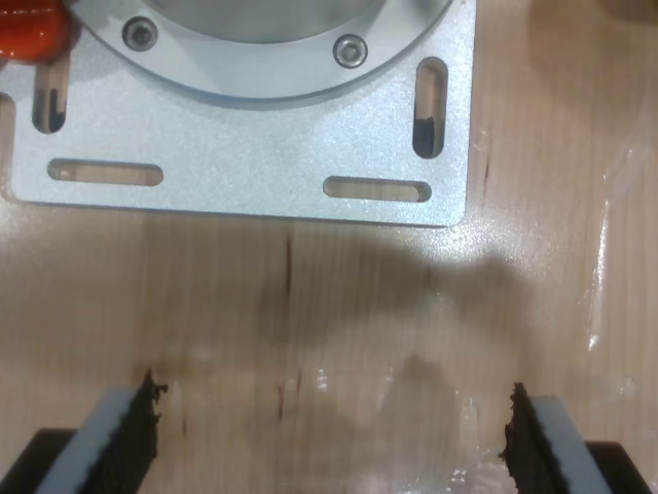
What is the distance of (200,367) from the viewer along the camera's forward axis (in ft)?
0.59

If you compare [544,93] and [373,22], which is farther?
[544,93]

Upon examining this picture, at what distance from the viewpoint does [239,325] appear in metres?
0.18

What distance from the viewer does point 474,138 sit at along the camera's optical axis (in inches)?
7.31

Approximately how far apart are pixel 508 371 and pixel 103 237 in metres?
0.12

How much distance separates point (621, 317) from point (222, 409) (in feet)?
0.40

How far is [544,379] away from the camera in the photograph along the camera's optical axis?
18.7 cm

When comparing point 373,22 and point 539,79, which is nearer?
point 373,22

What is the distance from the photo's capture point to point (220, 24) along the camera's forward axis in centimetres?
16.3

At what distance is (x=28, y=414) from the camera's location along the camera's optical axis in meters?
0.18

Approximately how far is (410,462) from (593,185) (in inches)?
3.87

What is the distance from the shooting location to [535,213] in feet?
0.61

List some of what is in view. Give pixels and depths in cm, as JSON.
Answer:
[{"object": "silver mounting plate", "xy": [257, 155], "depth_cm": 17.4}]

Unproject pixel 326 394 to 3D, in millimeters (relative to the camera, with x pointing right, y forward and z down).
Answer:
(-3, 182, 43)

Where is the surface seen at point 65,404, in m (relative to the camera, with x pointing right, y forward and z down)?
(-0.076, 0.176, 0.045)

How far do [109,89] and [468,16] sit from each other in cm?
10.1

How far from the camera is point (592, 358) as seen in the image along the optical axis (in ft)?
0.62
